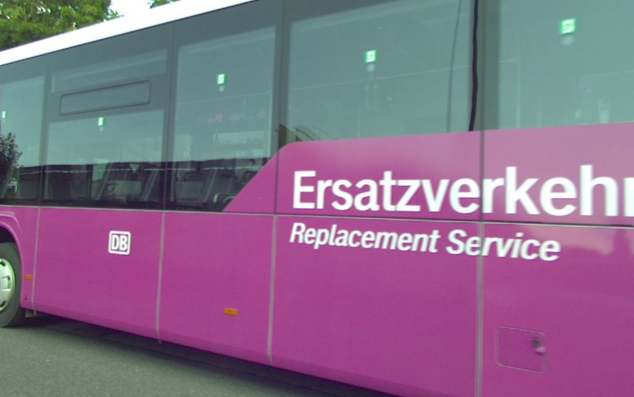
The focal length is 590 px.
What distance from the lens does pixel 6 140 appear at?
7.15m

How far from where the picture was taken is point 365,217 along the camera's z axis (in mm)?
4018

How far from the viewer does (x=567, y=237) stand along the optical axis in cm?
347

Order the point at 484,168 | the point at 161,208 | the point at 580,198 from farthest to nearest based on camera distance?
the point at 161,208, the point at 484,168, the point at 580,198

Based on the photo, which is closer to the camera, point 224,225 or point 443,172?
point 443,172

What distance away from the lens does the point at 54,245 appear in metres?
5.69

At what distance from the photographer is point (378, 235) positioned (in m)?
3.97

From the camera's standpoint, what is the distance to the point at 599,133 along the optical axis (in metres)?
3.41

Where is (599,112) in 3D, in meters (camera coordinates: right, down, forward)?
(1.48, -0.45, 3.51)

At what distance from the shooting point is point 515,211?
3.59m

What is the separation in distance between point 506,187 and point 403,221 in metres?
0.63

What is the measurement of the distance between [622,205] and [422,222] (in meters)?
1.03

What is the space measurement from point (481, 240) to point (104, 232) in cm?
336

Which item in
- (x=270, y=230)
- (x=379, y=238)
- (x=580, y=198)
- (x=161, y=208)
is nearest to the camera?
(x=580, y=198)

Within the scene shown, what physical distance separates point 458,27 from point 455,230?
104 inches

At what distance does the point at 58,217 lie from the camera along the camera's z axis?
226 inches

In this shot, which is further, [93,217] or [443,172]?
[93,217]

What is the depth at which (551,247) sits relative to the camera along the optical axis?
3506 millimetres

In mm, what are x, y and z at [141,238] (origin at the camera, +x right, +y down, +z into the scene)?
(-1549, 350, 5077)

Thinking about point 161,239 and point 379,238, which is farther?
point 161,239

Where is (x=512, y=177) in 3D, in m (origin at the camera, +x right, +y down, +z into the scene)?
(1.08, -0.12, 3.61)

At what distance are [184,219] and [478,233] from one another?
7.65 feet

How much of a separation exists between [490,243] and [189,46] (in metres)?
2.98
